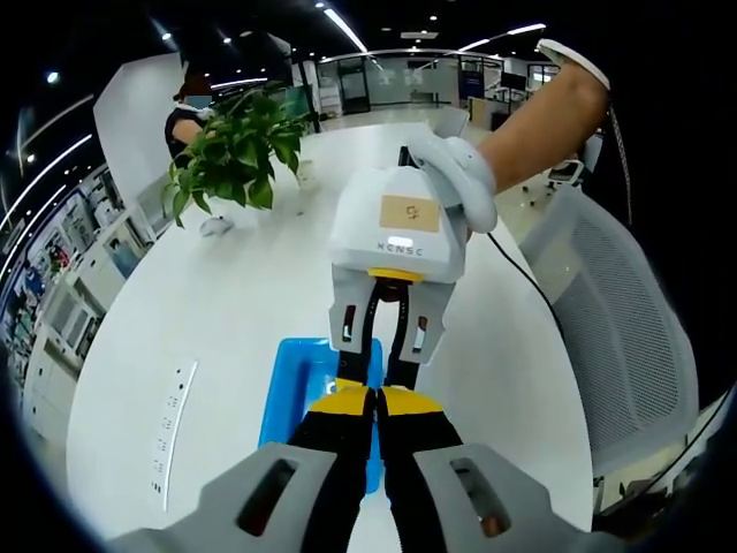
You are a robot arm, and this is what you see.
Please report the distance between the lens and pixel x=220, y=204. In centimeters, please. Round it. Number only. 55
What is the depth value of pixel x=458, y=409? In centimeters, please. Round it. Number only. 24
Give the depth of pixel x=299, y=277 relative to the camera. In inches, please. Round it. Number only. 17
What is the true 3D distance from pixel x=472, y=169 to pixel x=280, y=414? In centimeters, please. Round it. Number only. 29
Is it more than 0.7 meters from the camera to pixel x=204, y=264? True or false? false
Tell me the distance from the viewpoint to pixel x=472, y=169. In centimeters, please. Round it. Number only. 9
